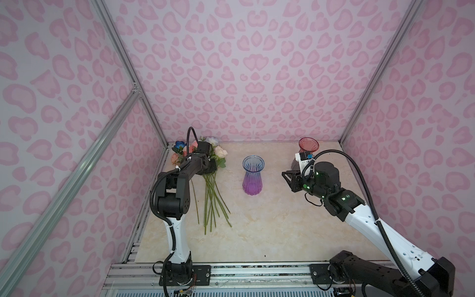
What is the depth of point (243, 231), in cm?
86.7
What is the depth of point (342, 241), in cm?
83.5
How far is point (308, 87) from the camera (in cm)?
98.1
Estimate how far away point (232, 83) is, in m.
0.967
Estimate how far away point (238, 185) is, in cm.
102.8
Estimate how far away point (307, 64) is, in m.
0.896
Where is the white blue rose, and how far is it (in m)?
(216, 140), 1.144 m
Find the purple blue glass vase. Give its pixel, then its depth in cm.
(253, 165), 89.5 cm
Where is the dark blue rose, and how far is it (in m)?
(179, 144), 1.089 m
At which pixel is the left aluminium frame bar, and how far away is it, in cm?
(84, 158), 64.2 cm
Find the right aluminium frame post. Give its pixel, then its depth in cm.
(377, 83), 92.4 cm
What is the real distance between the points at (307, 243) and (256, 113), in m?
0.734
